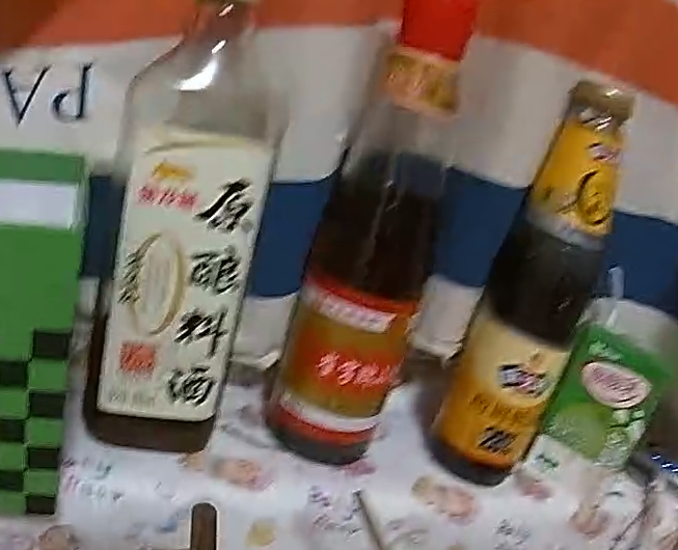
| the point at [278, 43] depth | 29.1 cm |
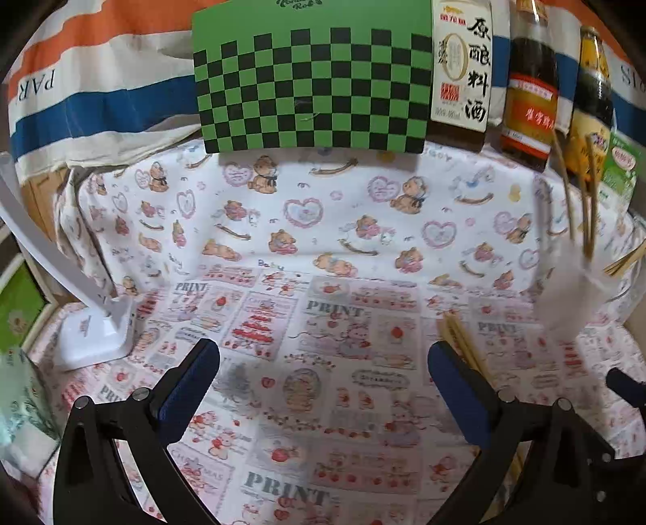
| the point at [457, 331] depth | 20.6 cm |
